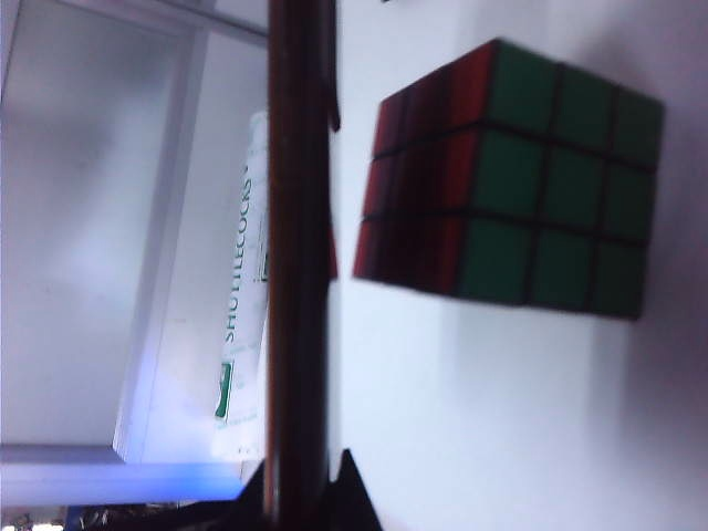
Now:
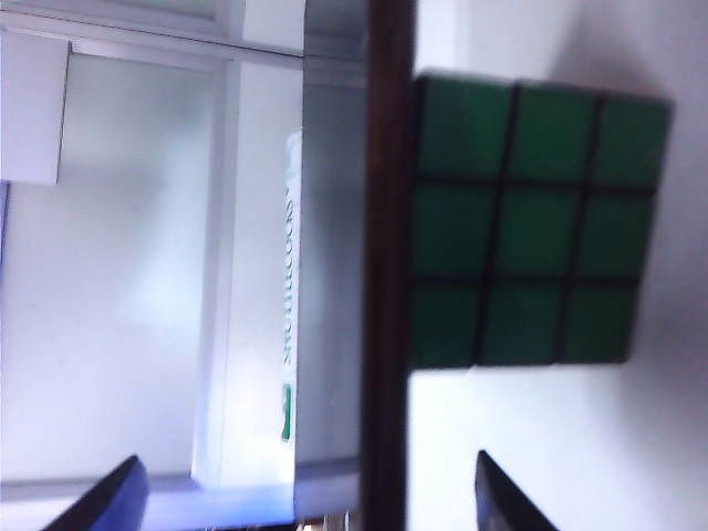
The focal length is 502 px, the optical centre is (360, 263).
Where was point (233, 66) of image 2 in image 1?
[201, 35]
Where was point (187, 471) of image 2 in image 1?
[108, 443]
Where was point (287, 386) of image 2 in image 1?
[226, 365]
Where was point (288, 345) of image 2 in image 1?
[231, 324]
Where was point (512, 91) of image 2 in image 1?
[557, 67]
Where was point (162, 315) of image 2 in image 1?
[96, 281]
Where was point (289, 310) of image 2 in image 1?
[236, 288]
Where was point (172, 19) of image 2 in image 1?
out of view
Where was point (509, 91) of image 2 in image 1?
[555, 67]
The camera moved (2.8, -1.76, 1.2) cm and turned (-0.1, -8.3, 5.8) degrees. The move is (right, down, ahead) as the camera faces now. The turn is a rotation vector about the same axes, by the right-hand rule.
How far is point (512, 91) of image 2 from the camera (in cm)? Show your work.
Match in image 1: (557, 67)
Lens distortion: small
Without the rotation = (557, 67) rotated by (0.1, 8.3, -5.8) degrees = (624, 28)
Disparity in x = 624 - 512 = 112 px
Pixels from centre = 624 - 360 = 264 px
Depth = (focal length · move right - pixels from centre · move ahead) / disparity = (502 · 2.8 - 264 · 1.2) / 112 = (1405.6 - 316.8) / 112 = 1088.8 / 112 = 9.7 cm
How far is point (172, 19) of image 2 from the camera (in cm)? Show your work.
Match in image 1: out of view, so can't triangulate
Depth ≈ 64.3 cm
